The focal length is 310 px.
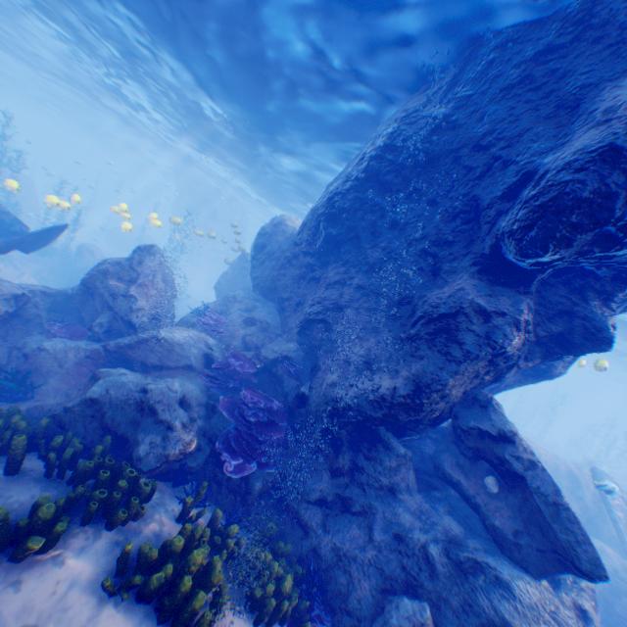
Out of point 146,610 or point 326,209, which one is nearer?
point 146,610

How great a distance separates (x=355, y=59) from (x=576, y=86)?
240 inches

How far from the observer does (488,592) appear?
5.32 metres

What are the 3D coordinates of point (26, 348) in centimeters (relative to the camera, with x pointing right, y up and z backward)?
(-769, -93, -841)

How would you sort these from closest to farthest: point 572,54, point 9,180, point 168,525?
point 168,525 < point 572,54 < point 9,180

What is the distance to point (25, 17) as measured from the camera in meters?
16.6

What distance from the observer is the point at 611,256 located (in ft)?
16.8

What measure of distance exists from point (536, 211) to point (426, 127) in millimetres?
4219

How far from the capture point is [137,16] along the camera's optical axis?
39.5 feet

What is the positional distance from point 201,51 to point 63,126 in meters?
56.4

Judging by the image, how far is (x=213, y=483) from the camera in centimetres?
707

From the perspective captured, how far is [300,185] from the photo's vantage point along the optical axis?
78.8 ft

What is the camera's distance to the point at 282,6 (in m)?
8.58

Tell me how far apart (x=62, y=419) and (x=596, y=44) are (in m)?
11.9

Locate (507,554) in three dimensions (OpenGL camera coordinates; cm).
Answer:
(356, -442, -574)

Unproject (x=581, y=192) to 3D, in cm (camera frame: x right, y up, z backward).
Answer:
(380, 171, -444)

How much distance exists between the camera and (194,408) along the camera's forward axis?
24.5ft

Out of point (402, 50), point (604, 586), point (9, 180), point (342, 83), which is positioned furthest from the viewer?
point (9, 180)

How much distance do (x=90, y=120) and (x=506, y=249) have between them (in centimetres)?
4629

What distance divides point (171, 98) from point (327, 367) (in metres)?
19.6

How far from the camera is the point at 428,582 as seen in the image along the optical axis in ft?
18.4

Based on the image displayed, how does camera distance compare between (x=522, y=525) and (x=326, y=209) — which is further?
(x=326, y=209)
